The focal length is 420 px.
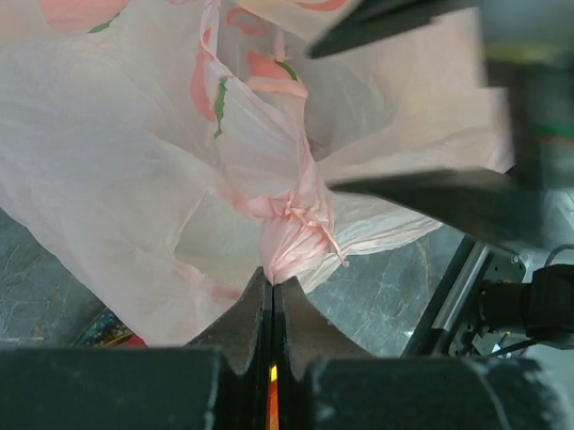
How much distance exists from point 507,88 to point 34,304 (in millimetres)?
338

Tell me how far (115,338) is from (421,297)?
0.36 m

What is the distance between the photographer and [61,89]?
0.26 m

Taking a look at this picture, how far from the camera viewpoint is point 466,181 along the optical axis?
0.477ft

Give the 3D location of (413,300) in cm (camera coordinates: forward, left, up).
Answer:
(50.9, -15.3, -10.4)

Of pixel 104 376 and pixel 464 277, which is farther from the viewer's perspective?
pixel 464 277

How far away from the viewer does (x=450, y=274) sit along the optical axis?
551mm

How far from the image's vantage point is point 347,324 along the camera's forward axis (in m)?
0.46

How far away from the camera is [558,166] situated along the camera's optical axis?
13.4cm

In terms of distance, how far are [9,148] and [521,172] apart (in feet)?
0.99

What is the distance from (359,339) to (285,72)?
304mm

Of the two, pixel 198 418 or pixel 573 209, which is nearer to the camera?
pixel 198 418

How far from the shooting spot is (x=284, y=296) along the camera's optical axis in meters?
0.11

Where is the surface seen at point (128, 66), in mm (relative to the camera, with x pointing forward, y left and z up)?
(264, 101, 94)

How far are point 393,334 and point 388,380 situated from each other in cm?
48.4

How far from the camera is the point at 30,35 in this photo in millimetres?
275

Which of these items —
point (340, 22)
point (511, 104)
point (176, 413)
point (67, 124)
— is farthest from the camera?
point (67, 124)

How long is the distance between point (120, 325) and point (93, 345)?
2.3 cm

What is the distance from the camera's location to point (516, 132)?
130 millimetres

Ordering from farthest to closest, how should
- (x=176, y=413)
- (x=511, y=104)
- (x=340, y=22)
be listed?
(x=340, y=22) → (x=511, y=104) → (x=176, y=413)

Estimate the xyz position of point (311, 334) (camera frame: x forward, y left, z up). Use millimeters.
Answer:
(87, -5, -25)

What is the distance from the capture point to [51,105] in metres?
0.26

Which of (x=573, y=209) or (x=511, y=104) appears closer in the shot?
(x=511, y=104)
